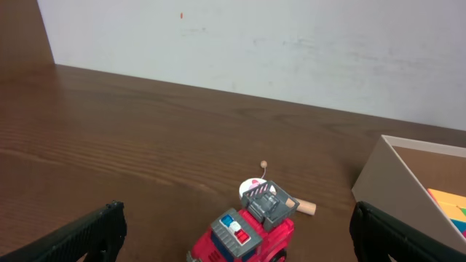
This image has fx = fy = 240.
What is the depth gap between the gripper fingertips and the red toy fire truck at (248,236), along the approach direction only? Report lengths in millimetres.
67
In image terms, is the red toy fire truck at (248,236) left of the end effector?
no
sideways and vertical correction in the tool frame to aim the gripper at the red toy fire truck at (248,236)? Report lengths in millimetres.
right by 12 / down by 92
